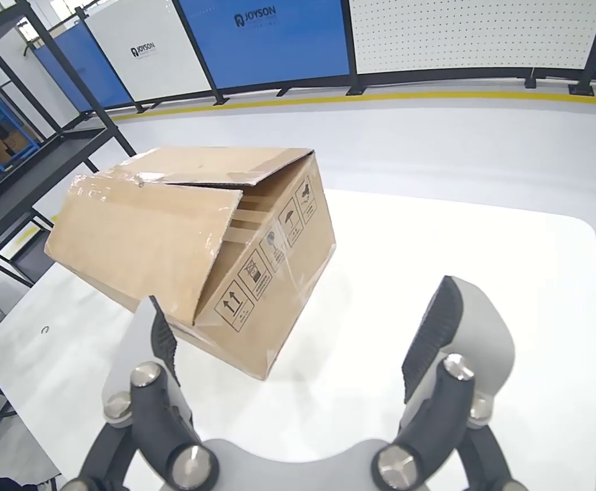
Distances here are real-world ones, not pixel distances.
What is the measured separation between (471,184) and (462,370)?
1450mm

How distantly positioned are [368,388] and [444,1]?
2244 millimetres

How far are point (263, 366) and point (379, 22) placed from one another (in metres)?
2.348

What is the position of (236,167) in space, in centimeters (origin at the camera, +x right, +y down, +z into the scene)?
(-7.2, -8.7, 33.0)

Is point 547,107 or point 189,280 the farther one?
point 547,107

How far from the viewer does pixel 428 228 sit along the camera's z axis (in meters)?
0.401

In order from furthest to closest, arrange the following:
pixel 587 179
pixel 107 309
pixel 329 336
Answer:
pixel 587 179 → pixel 107 309 → pixel 329 336

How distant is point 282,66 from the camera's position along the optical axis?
2.374 meters

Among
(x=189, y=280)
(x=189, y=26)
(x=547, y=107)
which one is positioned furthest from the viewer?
(x=189, y=26)

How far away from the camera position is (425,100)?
1.839 meters

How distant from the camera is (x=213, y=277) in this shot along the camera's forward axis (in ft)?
0.838

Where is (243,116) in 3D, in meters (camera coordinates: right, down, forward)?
(-0.477, -1.102, 2.479)

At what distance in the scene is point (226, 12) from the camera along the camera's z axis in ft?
7.331

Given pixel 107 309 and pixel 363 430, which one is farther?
pixel 107 309

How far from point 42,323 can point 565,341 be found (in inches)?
32.80

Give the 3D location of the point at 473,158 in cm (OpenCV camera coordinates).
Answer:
(88.9, -43.4, 135.8)

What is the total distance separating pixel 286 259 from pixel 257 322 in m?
0.078

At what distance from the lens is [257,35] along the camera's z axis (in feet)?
7.435

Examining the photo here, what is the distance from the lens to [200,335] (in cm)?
24.6

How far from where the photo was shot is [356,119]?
6.308 ft

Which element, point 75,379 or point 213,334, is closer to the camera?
point 213,334

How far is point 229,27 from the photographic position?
7.587ft

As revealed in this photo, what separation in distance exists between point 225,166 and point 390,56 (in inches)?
87.14
